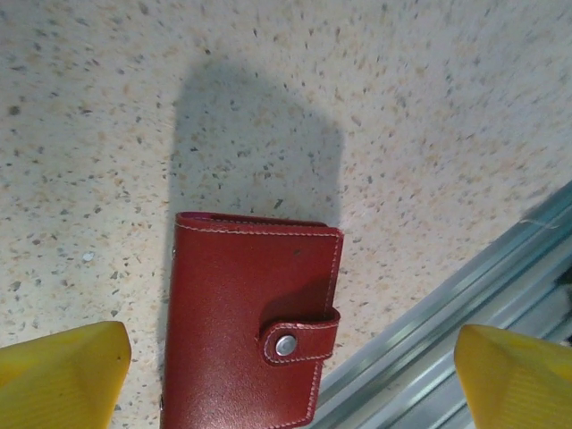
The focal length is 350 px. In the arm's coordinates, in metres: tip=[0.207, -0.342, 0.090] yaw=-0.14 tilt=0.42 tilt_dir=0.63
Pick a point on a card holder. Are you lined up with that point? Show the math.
Card holder: at (246, 313)
Spot straight below the gripper: (251, 273)
Error right in the image ≈ -0.003 m
Error up in the image ≈ -0.018 m
Image right, in the arm's axes = (cos(yaw), sin(yaw)) = (cos(-0.14), sin(-0.14)) = (0.990, -0.140)
Image up, in the arm's axes = (-sin(yaw), cos(yaw)) = (0.140, 0.990)
Move = error right × image right + error up × image up = -0.003 × (0.990, -0.140) + (-0.018) × (0.140, 0.990) = (-0.005, -0.017) m
Target = tip + move = (0.207, -0.342) + (-0.005, -0.017) = (0.202, -0.359) m
Distance to move = √((-0.005)² + (-0.017)²) = 0.018 m
Lined up (within 0.02 m)? 0.018 < 0.02, so yes
